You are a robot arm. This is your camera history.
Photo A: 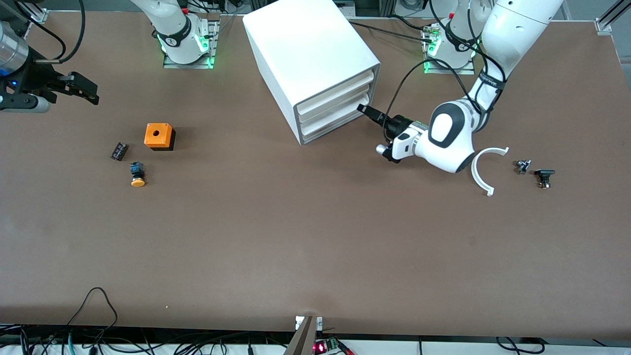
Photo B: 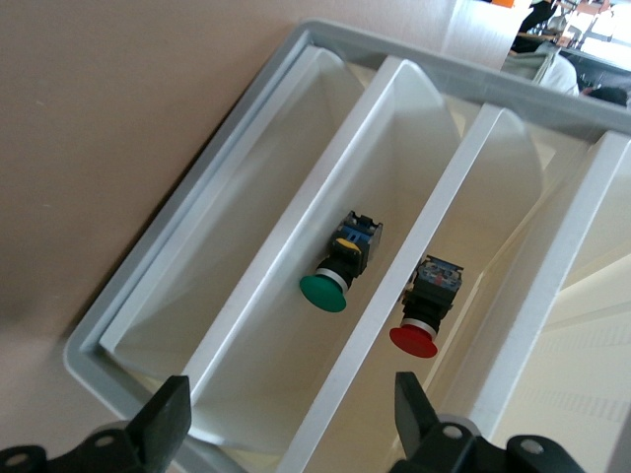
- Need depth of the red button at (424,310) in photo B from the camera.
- 298 millimetres
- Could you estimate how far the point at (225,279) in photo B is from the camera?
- 283 millimetres
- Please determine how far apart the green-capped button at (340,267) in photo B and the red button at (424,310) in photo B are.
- 76 millimetres
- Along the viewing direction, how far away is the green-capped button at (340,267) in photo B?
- 283 millimetres
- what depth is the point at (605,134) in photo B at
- 207 millimetres
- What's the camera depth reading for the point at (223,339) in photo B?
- 203 millimetres
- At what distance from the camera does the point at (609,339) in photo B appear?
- 263 millimetres
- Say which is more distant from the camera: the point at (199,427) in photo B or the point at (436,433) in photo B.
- the point at (199,427) in photo B
